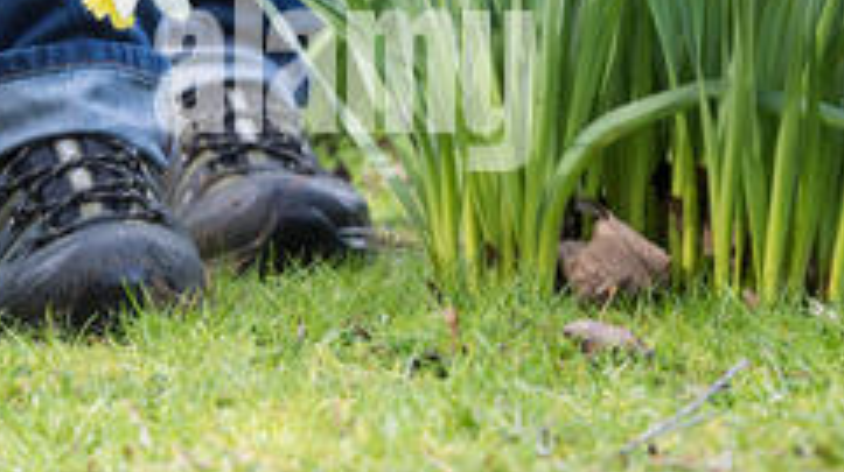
how far away is the rolled denim cuff seen at column 57, row 113 from the camera in this shot
In centimetres, please. No need to be exact.
Answer: 133 cm
Report the depth value at the hiking boot seen at column 75, row 236. In centimetres, please. No need to be exact.
Answer: 130 cm
what is distance of the fallen leaf on grass seen at column 614, row 263 to the camera
In centimetres, please. No need to be exact.
Answer: 129 cm
